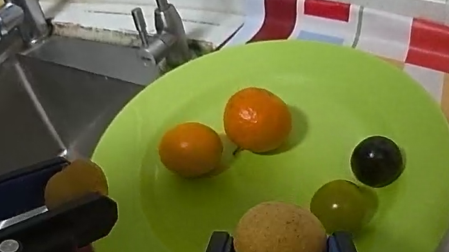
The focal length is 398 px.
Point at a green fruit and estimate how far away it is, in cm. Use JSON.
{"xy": [341, 204], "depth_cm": 18.6}
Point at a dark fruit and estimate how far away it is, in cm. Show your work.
Location: (377, 161)
Edges: (358, 143), (395, 180)
Size in the image = sqrt((395 - 358)**2 + (180 - 143)**2) = 52 px
Real size ~ 2.8 cm
Distance from the camera = focal length * real size / size in the image = 398 * 2.8 / 52 = 21.4 cm
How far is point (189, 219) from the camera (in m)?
0.216
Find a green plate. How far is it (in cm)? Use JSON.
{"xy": [410, 105], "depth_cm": 24.3}
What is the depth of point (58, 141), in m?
0.316
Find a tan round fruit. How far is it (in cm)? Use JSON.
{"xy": [279, 243], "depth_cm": 10.9}
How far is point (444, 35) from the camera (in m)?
0.295
